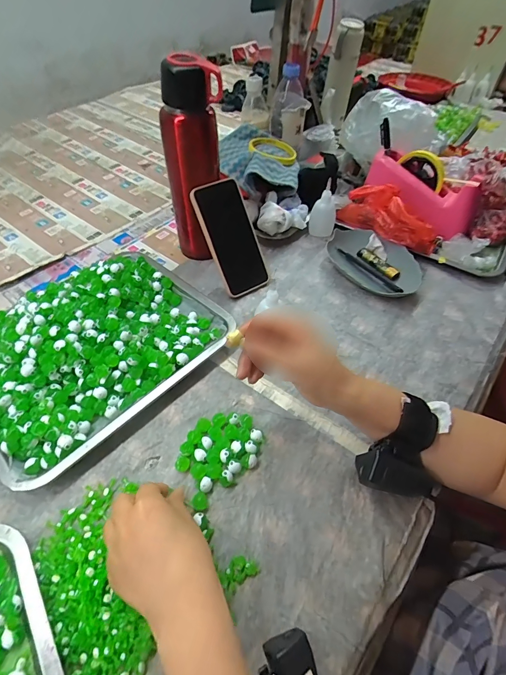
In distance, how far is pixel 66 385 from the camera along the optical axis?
1.343 ft

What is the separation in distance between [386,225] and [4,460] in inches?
23.78

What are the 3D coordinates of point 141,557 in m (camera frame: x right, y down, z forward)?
(-0.081, 0.161, 0.257)

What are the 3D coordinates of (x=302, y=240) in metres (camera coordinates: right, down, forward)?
(0.088, -0.174, 0.630)

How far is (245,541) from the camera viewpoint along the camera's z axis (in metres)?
0.331

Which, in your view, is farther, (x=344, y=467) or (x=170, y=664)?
(x=344, y=467)

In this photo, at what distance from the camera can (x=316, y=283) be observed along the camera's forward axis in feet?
1.833

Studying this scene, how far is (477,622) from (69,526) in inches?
16.02

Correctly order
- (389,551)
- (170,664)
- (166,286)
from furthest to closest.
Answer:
(166,286) → (389,551) → (170,664)

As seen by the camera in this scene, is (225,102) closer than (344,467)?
No

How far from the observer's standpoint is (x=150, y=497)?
0.943 ft

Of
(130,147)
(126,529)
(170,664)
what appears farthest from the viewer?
(130,147)

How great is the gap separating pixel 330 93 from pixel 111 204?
0.483 m

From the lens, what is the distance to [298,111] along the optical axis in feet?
2.225

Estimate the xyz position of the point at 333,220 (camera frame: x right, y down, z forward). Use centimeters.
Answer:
(14.5, -20.9, 63.2)

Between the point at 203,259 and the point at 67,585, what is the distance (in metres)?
0.455

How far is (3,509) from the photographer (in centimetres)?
34.4

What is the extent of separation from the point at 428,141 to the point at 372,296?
34.3 centimetres

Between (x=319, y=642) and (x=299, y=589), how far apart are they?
37mm

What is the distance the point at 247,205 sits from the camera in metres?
0.608

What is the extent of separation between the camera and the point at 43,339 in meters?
0.417

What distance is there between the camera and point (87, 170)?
78.1 centimetres

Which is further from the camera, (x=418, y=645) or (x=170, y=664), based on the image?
(x=418, y=645)
